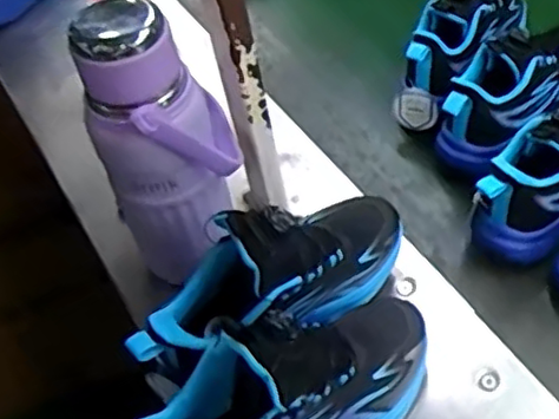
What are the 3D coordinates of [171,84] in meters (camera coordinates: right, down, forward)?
(-0.076, -0.089, 0.531)

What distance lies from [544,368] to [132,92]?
1.286 feet

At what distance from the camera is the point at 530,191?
0.614 m

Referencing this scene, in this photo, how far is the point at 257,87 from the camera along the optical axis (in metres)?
0.570

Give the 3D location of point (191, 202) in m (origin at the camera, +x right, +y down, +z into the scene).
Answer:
(-0.069, -0.006, 0.604)

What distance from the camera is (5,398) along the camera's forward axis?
1475mm

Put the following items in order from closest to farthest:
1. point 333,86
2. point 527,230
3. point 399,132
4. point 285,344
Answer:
1. point 285,344
2. point 527,230
3. point 399,132
4. point 333,86

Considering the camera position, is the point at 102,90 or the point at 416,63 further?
the point at 416,63

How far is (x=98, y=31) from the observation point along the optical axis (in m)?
0.499

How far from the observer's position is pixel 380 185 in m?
0.760

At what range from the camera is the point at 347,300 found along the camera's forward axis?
0.613m

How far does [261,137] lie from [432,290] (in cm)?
50.8

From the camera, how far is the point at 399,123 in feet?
2.594

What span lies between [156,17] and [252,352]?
232mm

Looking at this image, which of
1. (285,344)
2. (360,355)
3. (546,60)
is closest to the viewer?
(285,344)

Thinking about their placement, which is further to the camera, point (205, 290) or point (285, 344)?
point (205, 290)

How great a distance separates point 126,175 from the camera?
0.579 meters

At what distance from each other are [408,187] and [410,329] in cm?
22.5

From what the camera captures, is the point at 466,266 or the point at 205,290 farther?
the point at 466,266

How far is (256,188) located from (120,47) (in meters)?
0.217

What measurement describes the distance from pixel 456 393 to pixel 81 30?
0.766m

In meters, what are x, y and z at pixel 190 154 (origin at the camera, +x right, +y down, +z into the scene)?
(-0.064, -0.041, 0.547)

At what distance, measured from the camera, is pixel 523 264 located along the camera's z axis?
648 millimetres
